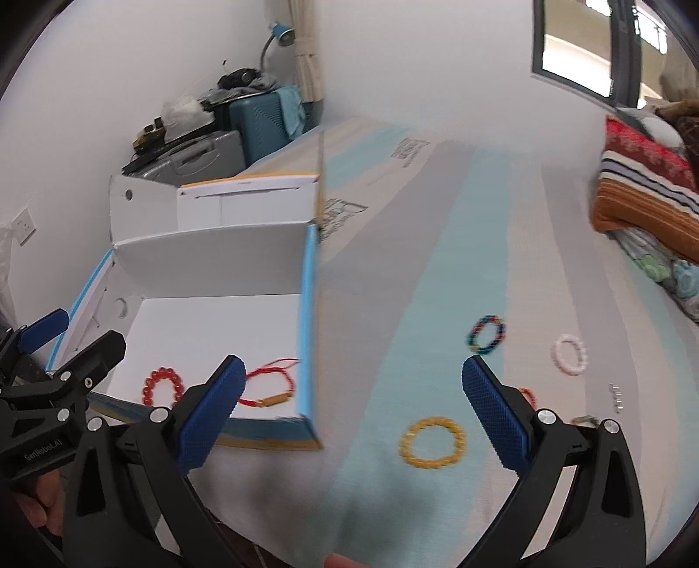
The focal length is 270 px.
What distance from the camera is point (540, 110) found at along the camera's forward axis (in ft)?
2.427

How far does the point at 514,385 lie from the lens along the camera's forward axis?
27.7 centimetres

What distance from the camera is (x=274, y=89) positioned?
0.913 m

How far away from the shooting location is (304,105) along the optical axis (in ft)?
3.534

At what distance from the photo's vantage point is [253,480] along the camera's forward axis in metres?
0.205

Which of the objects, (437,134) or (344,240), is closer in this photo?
(344,240)

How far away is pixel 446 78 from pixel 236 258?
1111 mm

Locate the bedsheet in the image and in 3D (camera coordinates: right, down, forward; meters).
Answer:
(393, 306), at (0.052, 0.030, 0.376)

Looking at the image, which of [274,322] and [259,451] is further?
[274,322]

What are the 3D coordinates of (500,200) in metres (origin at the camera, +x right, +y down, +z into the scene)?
(0.410, -0.241, 0.663)

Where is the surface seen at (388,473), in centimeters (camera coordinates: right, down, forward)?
(3.1, 18.6, 21.8)

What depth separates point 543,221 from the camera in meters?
0.597

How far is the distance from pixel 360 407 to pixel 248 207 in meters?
0.442

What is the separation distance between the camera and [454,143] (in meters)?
0.956

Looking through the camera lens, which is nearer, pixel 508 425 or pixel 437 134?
pixel 508 425

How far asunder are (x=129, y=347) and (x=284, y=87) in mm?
1171

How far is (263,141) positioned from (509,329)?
1061 mm

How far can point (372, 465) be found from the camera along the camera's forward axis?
224 mm
